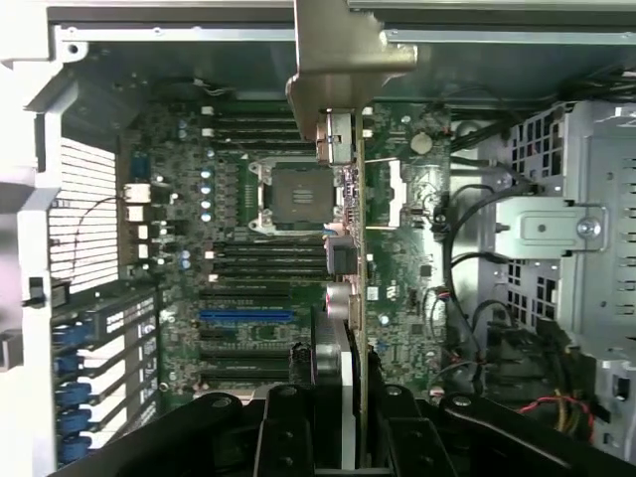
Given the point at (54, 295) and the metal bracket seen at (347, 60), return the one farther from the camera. The point at (54, 295)
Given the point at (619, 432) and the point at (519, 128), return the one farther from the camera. The point at (519, 128)
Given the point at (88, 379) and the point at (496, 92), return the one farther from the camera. The point at (496, 92)
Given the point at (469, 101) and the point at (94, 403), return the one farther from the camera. The point at (469, 101)
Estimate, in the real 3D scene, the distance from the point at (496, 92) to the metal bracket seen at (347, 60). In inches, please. Approximately 12.5 in
